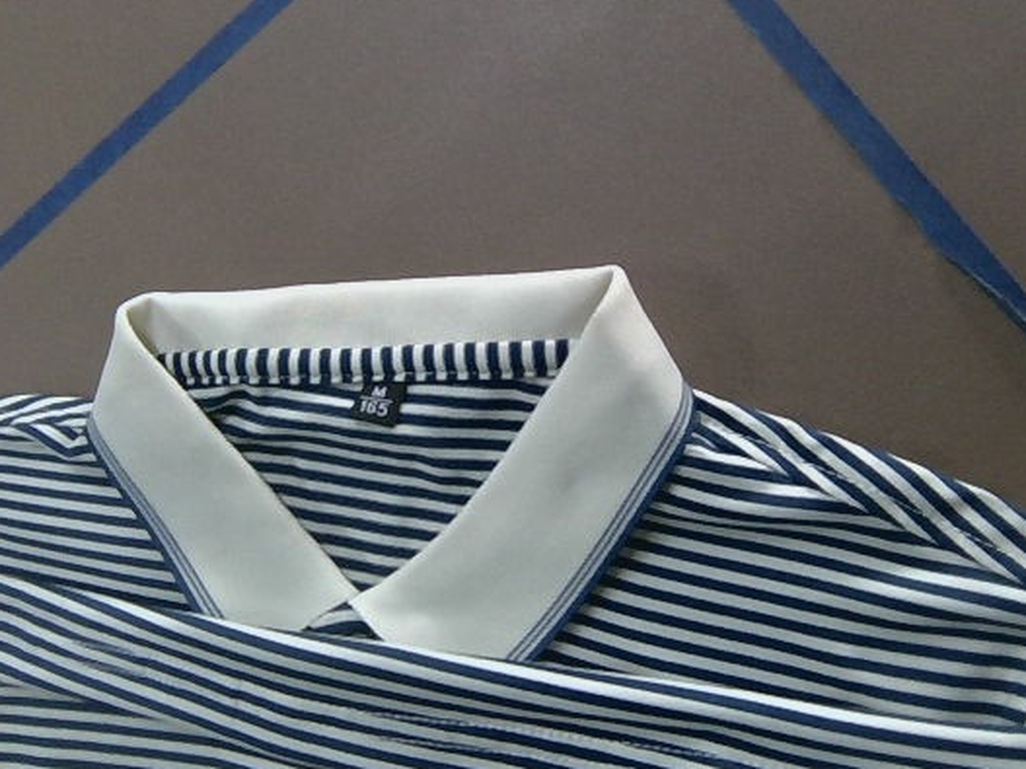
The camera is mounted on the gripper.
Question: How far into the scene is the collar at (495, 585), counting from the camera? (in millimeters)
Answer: 261

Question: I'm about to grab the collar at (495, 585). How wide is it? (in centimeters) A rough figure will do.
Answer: 11

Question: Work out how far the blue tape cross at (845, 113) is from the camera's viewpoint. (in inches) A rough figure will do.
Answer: 10

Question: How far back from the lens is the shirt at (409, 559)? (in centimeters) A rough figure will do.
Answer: 27

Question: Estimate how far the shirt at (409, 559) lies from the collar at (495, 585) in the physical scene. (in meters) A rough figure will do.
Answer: 0.03

